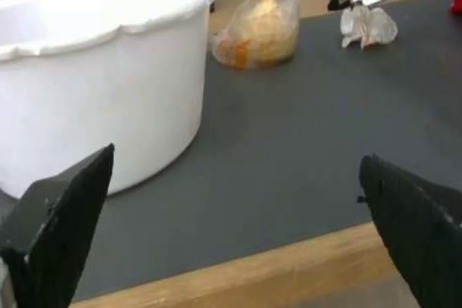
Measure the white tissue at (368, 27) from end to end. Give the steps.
Physical size ≈ 6.9 cm
Edges: (340, 27), (396, 27)
Size in pixels = 396 − 340 = 56 px
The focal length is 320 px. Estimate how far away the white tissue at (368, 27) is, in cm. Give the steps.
Distance = focal length × physical size / size in pixels = 320 × 6.9 / 56 = 39.4 cm
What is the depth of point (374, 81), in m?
0.33
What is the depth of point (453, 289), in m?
0.08
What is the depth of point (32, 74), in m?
0.18
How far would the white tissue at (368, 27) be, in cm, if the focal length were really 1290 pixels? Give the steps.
Distance = focal length × physical size / size in pixels = 1290 × 6.9 / 56 = 158.9 cm
